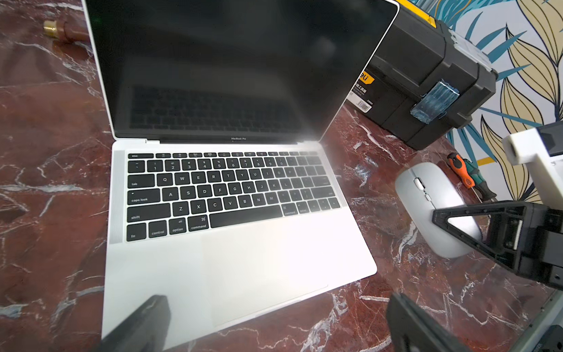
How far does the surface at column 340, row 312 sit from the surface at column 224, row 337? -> about 13.6 cm
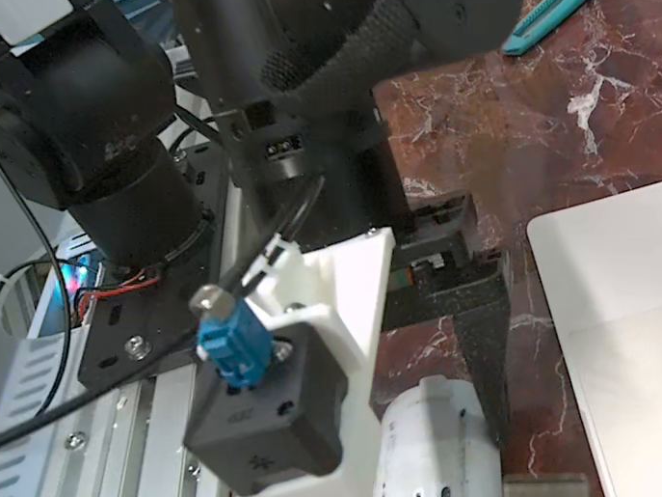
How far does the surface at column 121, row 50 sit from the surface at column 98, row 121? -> about 3.6 cm
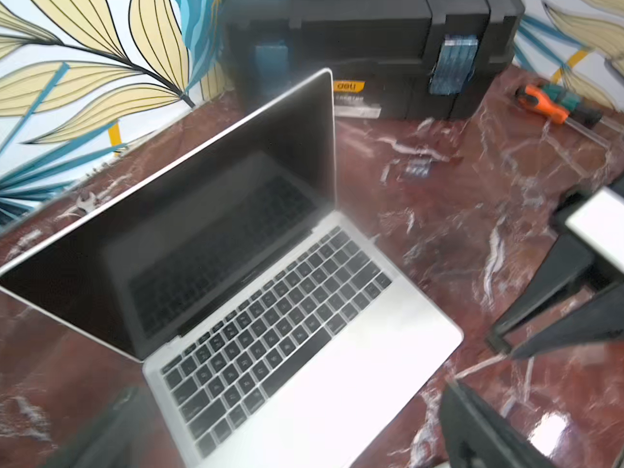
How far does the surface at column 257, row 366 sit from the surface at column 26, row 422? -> about 26.2 cm
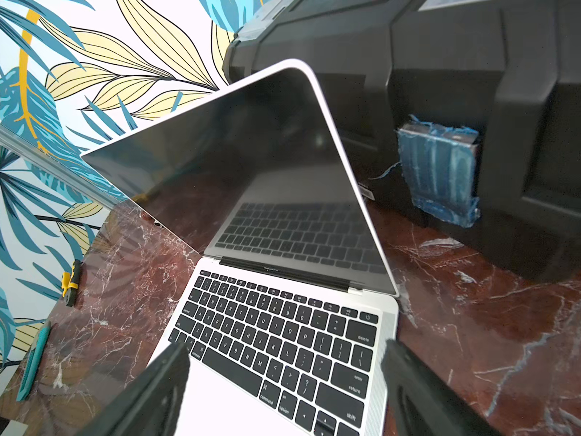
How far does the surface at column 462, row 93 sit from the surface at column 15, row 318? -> about 95.7 cm
